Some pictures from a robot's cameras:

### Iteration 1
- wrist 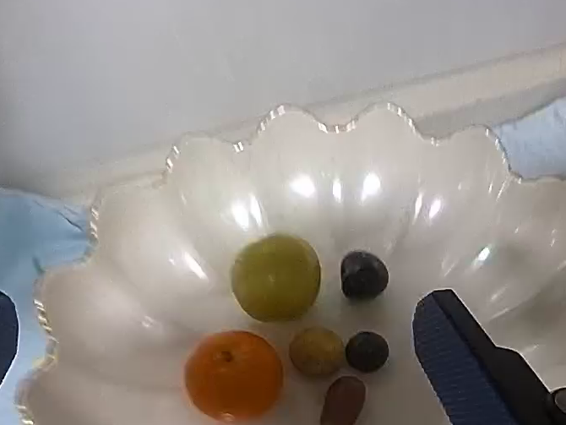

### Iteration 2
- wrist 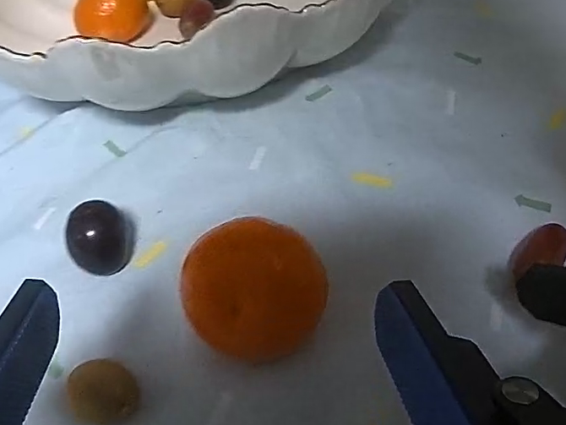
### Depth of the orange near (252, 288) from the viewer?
0.141 m

